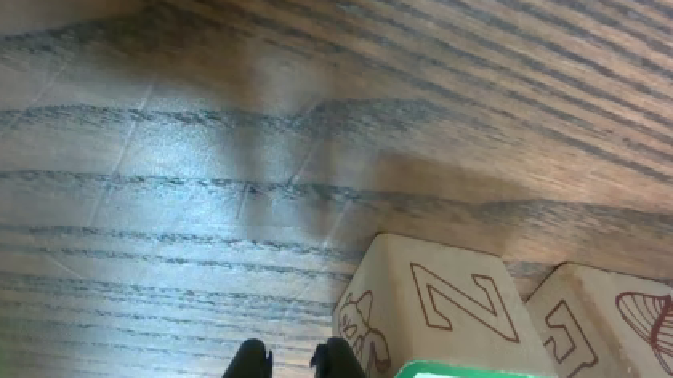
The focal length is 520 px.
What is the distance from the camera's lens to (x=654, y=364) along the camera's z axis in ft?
0.335

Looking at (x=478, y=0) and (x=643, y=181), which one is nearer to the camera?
(x=478, y=0)

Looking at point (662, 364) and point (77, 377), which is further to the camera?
point (77, 377)

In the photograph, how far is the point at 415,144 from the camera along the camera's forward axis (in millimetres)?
96

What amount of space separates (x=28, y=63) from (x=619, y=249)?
0.122 meters

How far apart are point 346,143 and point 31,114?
5.5 cm

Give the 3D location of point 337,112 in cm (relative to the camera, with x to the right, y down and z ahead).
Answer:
(0.0, -1.3, 9.1)

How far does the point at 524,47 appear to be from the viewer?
87 mm

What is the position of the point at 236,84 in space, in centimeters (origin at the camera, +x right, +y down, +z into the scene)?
(-1.7, -1.7, 8.5)

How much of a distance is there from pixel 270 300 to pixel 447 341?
0.044 meters

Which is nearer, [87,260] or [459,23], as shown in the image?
[459,23]

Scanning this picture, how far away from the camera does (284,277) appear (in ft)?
0.376

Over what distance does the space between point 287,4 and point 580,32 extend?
0.047 metres

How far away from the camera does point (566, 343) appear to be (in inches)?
4.46

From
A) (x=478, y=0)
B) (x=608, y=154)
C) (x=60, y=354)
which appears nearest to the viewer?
(x=478, y=0)

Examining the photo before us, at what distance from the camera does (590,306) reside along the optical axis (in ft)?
0.366

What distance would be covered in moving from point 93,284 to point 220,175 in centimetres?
4.2

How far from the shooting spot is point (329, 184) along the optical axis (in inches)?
3.94

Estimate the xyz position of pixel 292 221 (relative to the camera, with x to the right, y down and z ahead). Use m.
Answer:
(-0.009, 0.007, 0.105)

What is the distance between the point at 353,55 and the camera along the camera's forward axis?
8.4cm

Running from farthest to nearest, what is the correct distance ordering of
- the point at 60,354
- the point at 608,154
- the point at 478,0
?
the point at 60,354 → the point at 608,154 → the point at 478,0

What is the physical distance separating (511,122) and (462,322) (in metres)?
0.037

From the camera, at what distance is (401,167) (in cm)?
9.9
